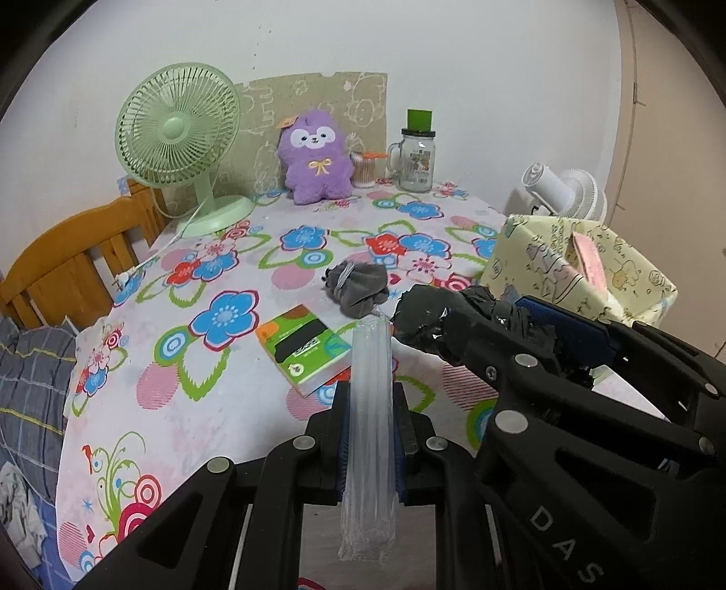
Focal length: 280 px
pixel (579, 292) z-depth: 15.8 centimeters.
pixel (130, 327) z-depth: 26.0 centimeters.
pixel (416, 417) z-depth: 9.5 centimeters.
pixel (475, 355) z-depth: 8.8 centimeters.
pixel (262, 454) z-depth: 17.2 centimeters.
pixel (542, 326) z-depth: 10.9 centimeters.
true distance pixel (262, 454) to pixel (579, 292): 25.5 centimeters.
